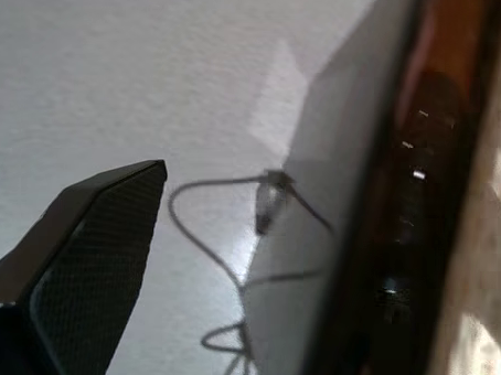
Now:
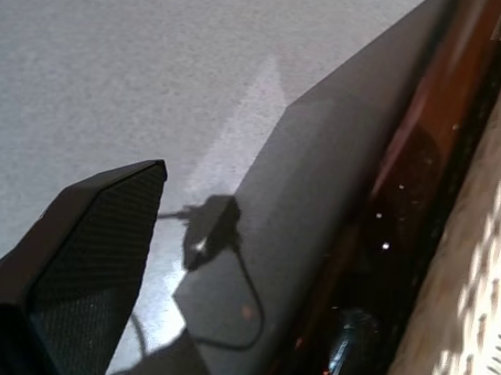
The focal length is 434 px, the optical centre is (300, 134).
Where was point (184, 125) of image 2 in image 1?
[213, 130]
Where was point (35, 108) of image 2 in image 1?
[74, 147]
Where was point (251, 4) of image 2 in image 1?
out of view
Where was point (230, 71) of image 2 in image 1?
[244, 65]
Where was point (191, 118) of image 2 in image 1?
[217, 122]
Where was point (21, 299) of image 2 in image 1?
on the gripper
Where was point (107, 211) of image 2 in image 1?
on the gripper
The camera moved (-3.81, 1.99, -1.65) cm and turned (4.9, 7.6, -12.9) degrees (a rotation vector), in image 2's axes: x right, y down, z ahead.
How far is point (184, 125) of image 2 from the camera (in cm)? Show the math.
Same point in image 1: (213, 130)
Lens distortion: small
Corrected for the turn = (213, 130) rotated by (-4.9, -7.6, 12.9) degrees = (150, 141)
Parallax in x = 150 - 184 = -34 px
Pixels from centre = 150 - 300 = -150 px
Depth = (focal length * move right - pixels from centre * move ahead) / parallax = (434 * (-3.81) - (-150) * (-1.65)) / (-34) = (-1653.54 - 247.5) / (-34) = -1901.04 / (-34) = 55.9 cm
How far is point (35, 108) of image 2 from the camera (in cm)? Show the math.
Same point in image 1: (74, 147)
Lens distortion: small
Corrected for the turn = (74, 147) rotated by (-4.9, -7.6, 12.9) degrees = (-6, 125)
Parallax in x = -6 - 35 = -41 px
Pixels from centre = -6 - 300 = -306 px
Depth = (focal length * move right - pixels from centre * move ahead) / parallax = (434 * (-3.81) - (-306) * (-1.65)) / (-41) = (-1653.54 - 504.9) / (-41) = -2158.44 / (-41) = 52.6 cm
